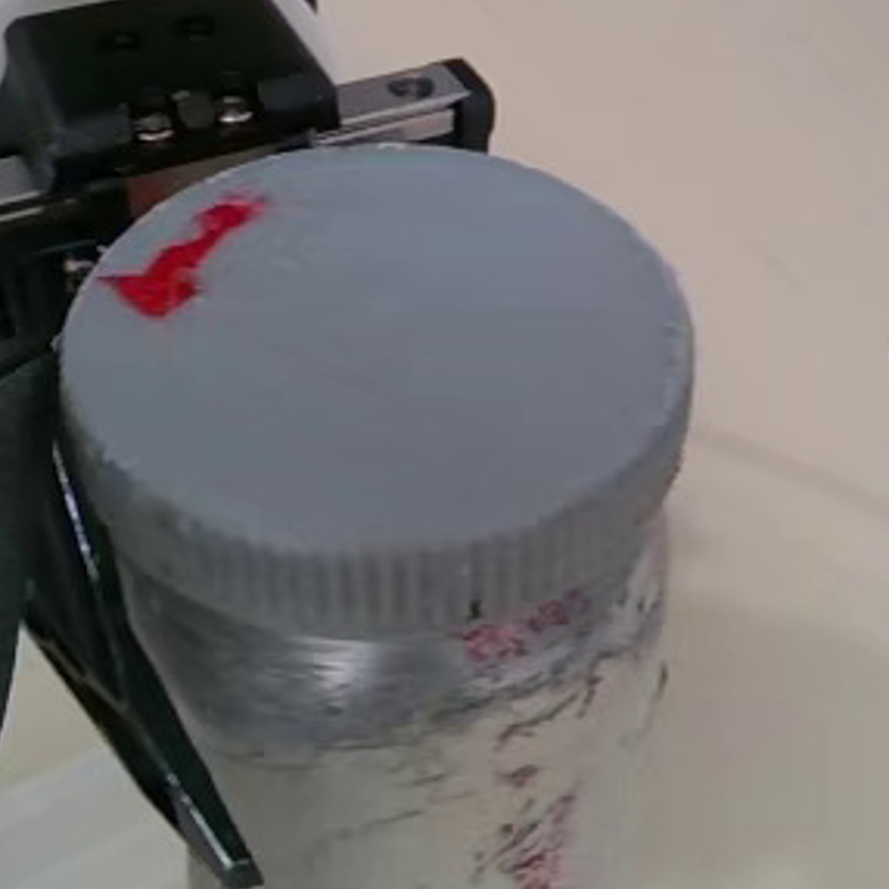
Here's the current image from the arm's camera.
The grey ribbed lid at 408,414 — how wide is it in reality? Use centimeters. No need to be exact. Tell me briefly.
Close to 5 cm.
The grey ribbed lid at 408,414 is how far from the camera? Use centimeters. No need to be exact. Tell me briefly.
I'd estimate 9 cm.
